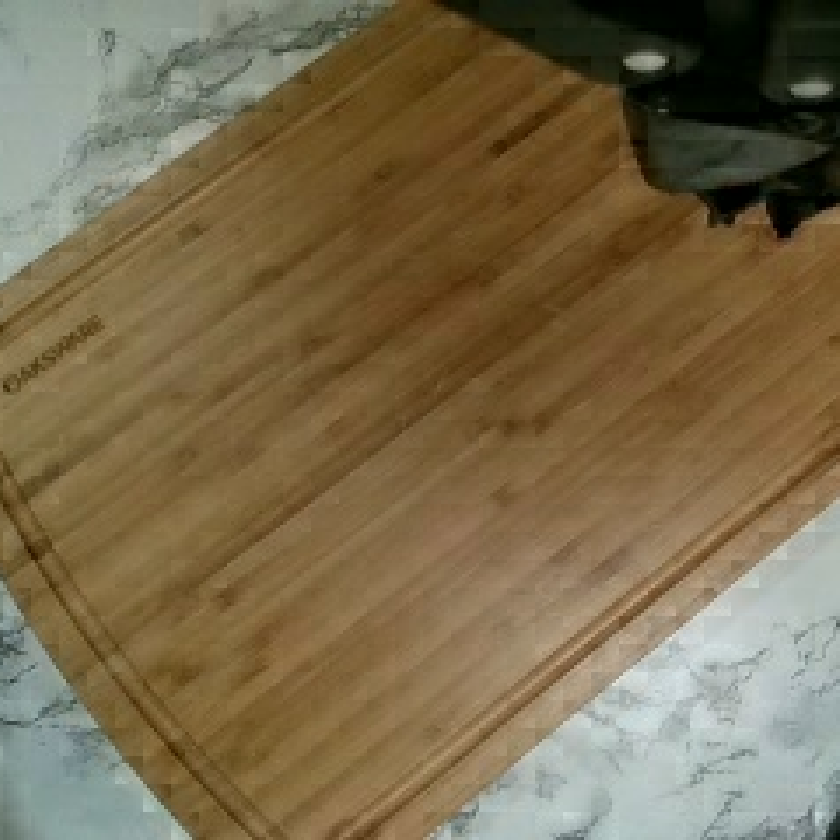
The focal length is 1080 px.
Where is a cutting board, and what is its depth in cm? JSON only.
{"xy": [474, 456], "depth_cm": 45.7}
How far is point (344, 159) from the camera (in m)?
0.48
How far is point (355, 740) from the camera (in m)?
0.44
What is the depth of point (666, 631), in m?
0.45
